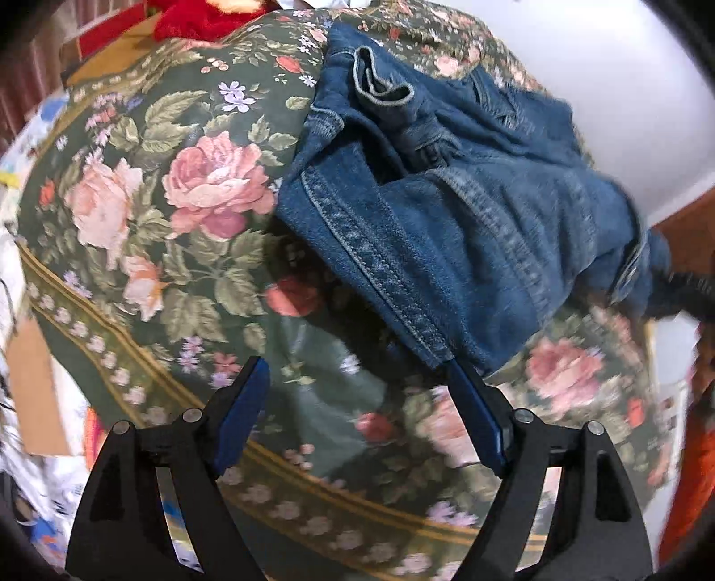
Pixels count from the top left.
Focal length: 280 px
<question>How much farther away does point (x=371, y=344) sit than the dark green floral bedspread near (x=178, y=223)? Answer "n/a" if you can't see it.</question>
<answer>3.8 centimetres.</answer>
<question>What's the length of the vector from point (x=489, y=482) to point (x=176, y=295)?</question>
<answer>20.1 centimetres.</answer>
<question>Find the distance between point (x=446, y=176) and the camera.</question>
<answer>10.9 centimetres.</answer>
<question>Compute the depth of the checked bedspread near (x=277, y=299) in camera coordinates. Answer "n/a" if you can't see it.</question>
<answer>n/a</answer>
